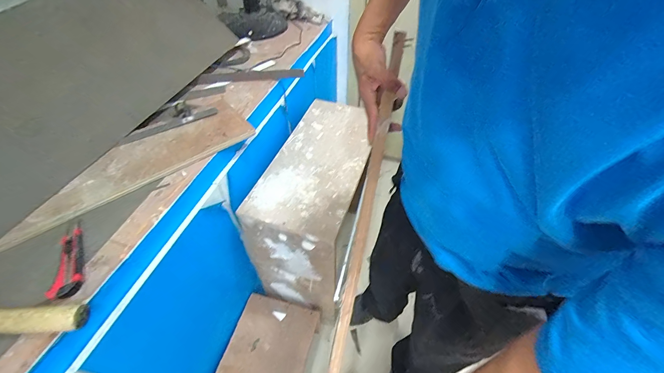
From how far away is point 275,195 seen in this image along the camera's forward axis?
830 mm

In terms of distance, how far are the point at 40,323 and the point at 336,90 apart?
52.01 inches

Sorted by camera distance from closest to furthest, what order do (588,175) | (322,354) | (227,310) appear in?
(588,175)
(227,310)
(322,354)

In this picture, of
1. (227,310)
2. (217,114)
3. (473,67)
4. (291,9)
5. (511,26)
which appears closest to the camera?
(511,26)

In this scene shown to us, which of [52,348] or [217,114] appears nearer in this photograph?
[52,348]

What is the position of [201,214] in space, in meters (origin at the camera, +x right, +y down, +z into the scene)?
(-0.309, 0.067, 0.687)

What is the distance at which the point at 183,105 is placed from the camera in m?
0.852

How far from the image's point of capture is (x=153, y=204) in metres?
0.630

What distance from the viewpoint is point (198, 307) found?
0.813 metres

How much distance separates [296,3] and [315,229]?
1.072 metres

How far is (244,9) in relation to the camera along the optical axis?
3.897 feet

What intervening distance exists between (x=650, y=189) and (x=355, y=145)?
2.801 feet

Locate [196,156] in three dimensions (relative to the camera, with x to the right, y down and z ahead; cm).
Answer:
(-33.3, -7.4, 71.1)

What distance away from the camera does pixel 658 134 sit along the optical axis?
11.9 centimetres

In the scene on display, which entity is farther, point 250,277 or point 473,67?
point 250,277

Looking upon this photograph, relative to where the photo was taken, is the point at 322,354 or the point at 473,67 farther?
the point at 322,354

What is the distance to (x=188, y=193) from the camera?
0.672 meters

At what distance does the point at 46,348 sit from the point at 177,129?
51.7 cm

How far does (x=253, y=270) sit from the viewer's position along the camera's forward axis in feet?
3.367

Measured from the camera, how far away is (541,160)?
7.28 inches

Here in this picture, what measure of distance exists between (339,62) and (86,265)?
4.149ft

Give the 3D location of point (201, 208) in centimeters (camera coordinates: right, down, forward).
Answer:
(-31.4, 5.3, 69.9)

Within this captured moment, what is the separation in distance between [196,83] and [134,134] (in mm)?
275
